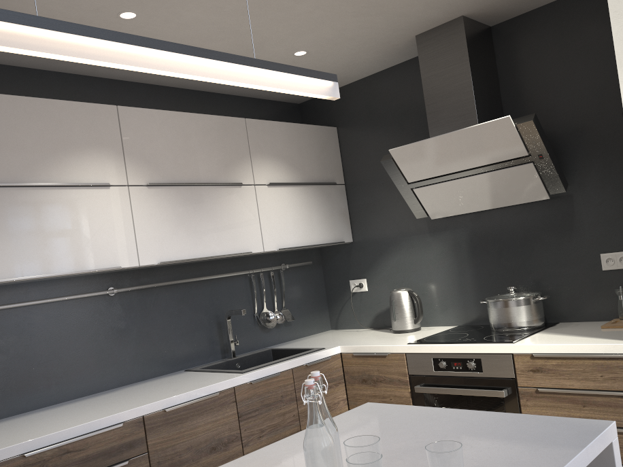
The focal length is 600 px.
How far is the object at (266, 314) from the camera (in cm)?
391.4
